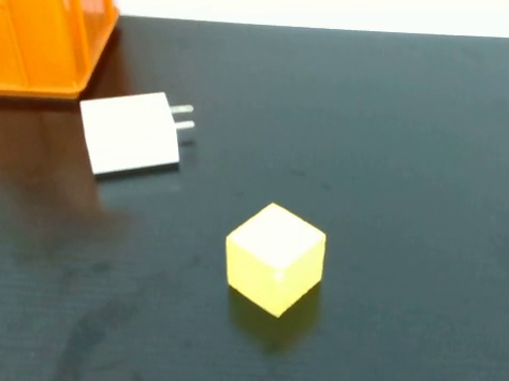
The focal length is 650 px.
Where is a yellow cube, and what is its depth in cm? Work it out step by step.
Position in the image: (274, 250)
Endpoints: (247, 298), (300, 218)
Apparent size = sqrt((300 - 247)^2 + (298 - 218)^2) = 96 px
Actual size: about 4.9 cm
Depth = focal length * actual size / apparent size = 650 * 4.9 / 96 = 33.2 cm
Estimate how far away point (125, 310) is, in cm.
32.6
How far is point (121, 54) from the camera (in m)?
0.51
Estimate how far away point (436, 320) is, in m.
0.34
